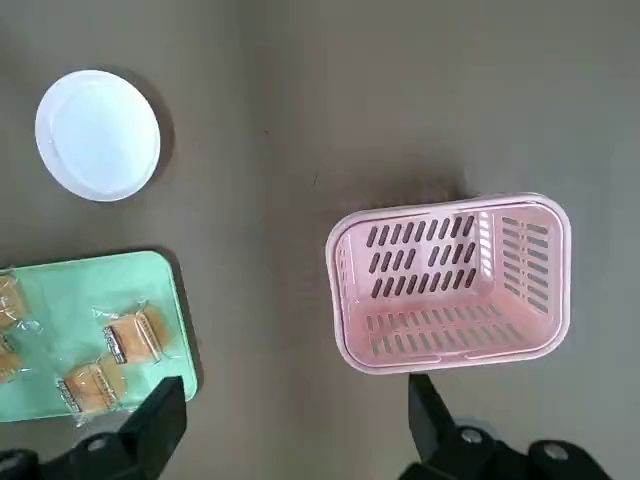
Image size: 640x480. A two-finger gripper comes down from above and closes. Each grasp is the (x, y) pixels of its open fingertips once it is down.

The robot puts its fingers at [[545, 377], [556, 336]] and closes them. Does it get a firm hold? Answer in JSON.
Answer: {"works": false, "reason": "finger_hits_object"}

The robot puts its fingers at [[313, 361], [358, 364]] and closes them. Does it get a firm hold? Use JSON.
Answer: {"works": false, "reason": "finger_hits_object"}

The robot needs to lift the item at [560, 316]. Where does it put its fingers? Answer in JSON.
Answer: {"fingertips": [[438, 191], [440, 220]]}

